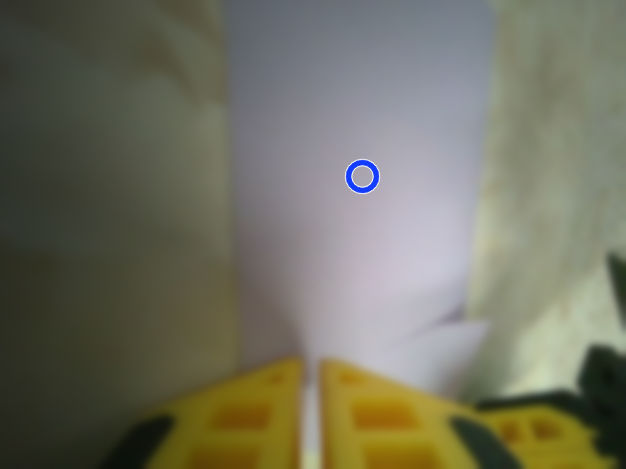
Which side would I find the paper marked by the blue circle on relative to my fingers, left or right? right
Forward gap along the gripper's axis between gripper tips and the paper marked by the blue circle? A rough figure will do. approx. 3 cm
